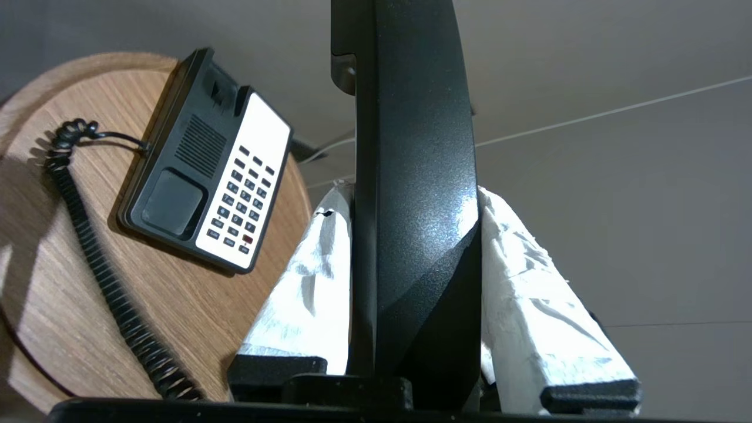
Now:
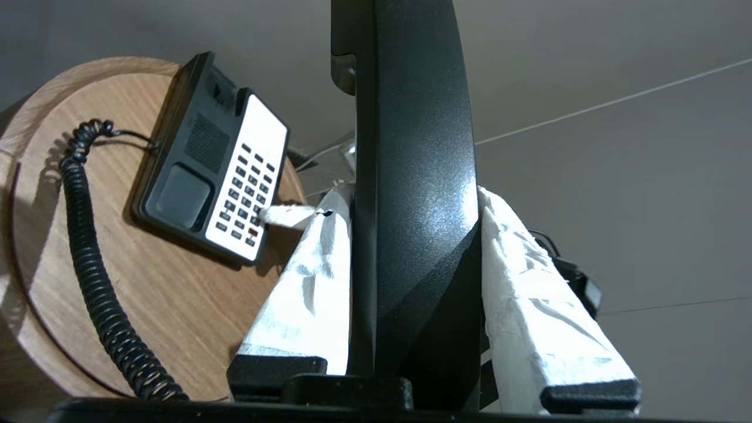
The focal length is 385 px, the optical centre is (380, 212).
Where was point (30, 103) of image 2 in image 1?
[10, 106]
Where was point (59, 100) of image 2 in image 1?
[43, 101]
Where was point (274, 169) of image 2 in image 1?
[273, 172]
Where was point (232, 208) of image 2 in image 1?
[226, 214]
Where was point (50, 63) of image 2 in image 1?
[49, 51]
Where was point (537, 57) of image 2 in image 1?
[559, 57]
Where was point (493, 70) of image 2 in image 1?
[512, 69]
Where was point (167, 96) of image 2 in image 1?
[163, 93]
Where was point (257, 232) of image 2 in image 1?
[252, 239]
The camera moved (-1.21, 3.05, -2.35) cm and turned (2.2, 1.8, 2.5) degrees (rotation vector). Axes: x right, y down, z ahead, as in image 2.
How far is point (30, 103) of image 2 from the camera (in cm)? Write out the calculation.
In image 1: (10, 106)
Lens distortion: small
With the camera's turn undone = (10, 106) rotated by (-2.2, -1.8, -2.5) degrees = (-15, 135)
Parallax in x = -15 - 30 = -45 px
Pixels from centre = -15 - 380 = -395 px
Depth = (focal length * move right - pixels from centre * move ahead) / parallax = (385 * (-1.21) - (-395) * (-2.35)) / (-45) = (-465.85 - 928.25) / (-45) = -1394.1 / (-45) = 31.0 cm
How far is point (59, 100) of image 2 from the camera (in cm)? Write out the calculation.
In image 1: (43, 101)
Lens distortion: small
With the camera's turn undone = (43, 101) rotated by (-2.2, -1.8, -2.5) degrees = (20, 129)
Parallax in x = 20 - 59 = -39 px
Pixels from centre = 20 - 380 = -360 px
Depth = (focal length * move right - pixels from centre * move ahead) / parallax = (385 * (-1.21) - (-360) * (-2.35)) / (-39) = (-465.85 - 846) / (-39) = -1311.85 / (-39) = 33.6 cm
